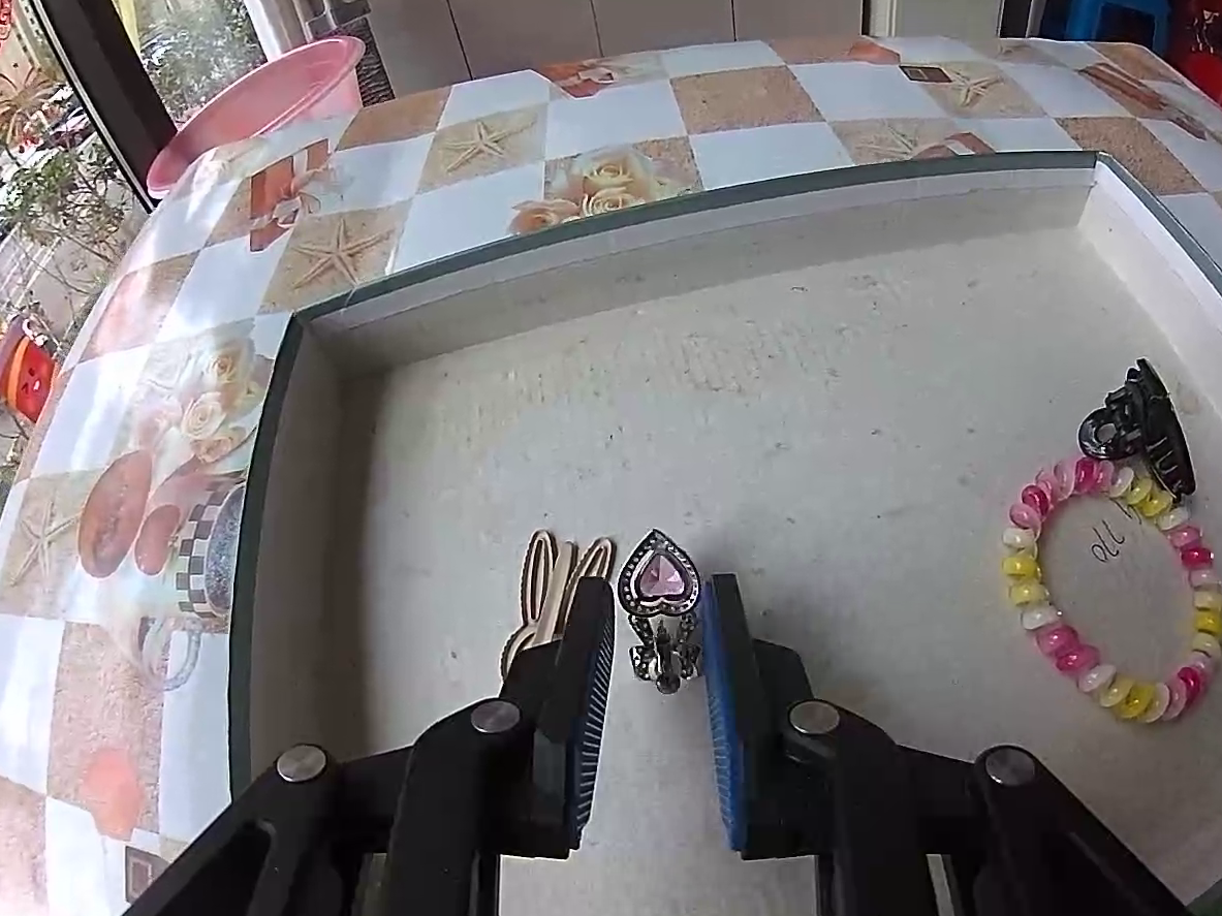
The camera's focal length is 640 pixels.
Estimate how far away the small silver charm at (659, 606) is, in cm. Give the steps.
True size ≈ 3.5 cm
Endpoints: (659, 532), (659, 690)
Apparent size = 690 − 532 = 158 px
Depth = focal length × true size / apparent size = 640 × 3.5 / 158 = 14.2 cm
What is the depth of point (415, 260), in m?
0.232
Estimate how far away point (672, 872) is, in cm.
10.9
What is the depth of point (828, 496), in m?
0.152
